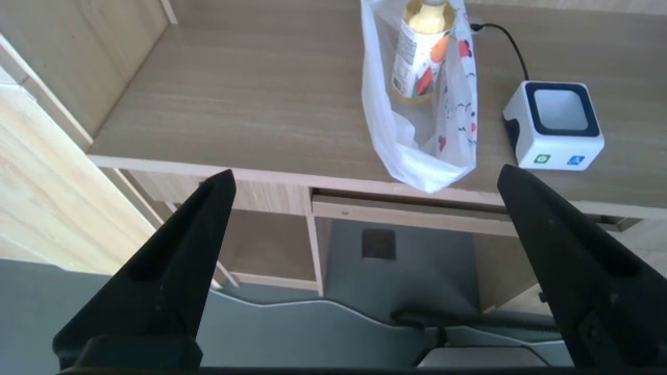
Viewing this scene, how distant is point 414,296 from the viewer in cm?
109.2

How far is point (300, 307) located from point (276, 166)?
71.4cm

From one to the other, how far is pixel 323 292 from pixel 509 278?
516mm

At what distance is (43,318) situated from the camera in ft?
3.560

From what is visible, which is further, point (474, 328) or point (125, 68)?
point (474, 328)

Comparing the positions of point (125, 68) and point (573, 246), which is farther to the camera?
point (125, 68)

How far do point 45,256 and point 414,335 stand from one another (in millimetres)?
1109

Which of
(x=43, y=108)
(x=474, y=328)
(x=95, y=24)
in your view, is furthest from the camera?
(x=474, y=328)

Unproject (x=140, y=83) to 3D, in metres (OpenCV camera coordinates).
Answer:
(-0.319, -0.183, 0.565)

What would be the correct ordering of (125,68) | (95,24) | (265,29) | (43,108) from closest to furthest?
(43,108) < (95,24) < (125,68) < (265,29)

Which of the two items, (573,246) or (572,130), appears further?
(572,130)

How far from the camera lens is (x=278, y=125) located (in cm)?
51.8

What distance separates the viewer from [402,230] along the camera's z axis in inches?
48.22

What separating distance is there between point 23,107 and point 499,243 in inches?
41.77

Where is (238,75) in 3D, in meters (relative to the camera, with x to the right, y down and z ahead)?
(-0.161, -0.202, 0.581)

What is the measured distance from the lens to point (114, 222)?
71.1cm

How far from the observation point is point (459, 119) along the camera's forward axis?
0.420 metres

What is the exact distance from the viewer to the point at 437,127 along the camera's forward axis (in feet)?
1.622

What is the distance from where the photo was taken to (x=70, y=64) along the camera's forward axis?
45.4 centimetres

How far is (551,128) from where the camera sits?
448 mm

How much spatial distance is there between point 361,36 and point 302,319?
803 mm

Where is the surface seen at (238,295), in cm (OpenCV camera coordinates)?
(-30.3, 32.0, 109.6)

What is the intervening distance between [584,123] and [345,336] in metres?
0.827
